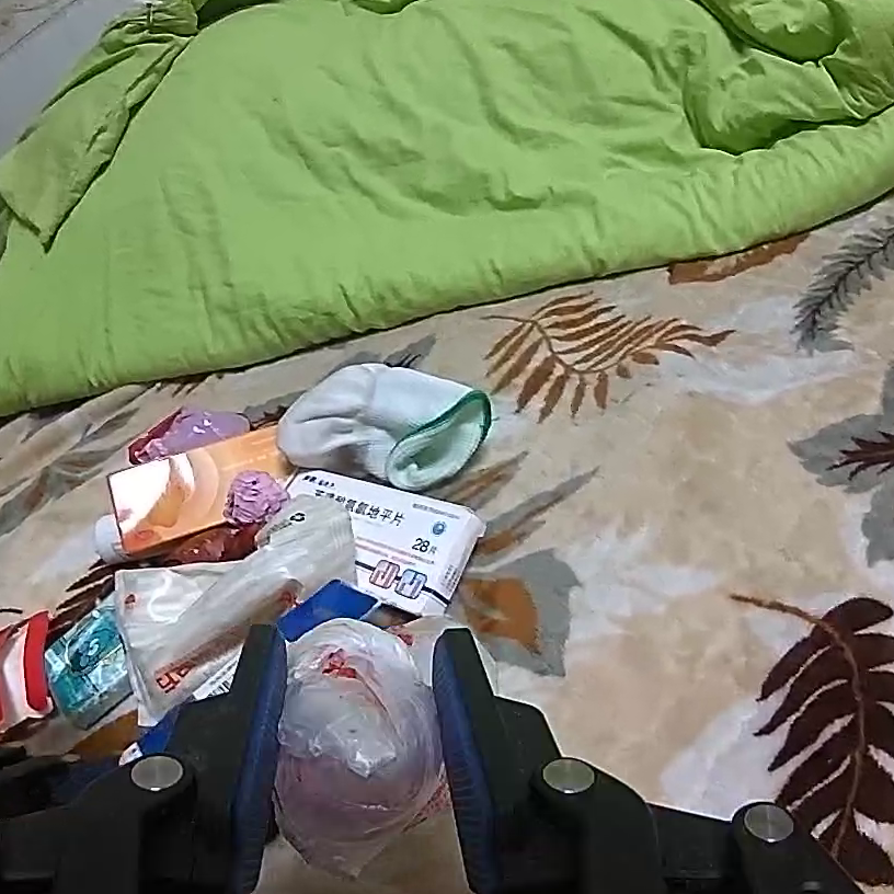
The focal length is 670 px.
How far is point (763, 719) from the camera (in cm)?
17.1
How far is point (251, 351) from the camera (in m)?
0.555
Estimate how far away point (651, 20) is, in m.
0.468
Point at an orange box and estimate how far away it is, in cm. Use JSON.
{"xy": [174, 497], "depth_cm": 34.8}
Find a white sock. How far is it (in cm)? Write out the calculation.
Location: (411, 428)
Edges: (291, 405), (480, 444)
Apparent size = √((480 − 291)² + (444 − 405)²) = 193 px
True size ≈ 9.5 cm
Depth = focal length × true size / apparent size = 670 × 9.5 / 193 = 33.0 cm
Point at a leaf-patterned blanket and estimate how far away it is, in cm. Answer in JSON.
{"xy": [868, 523], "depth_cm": 20.6}
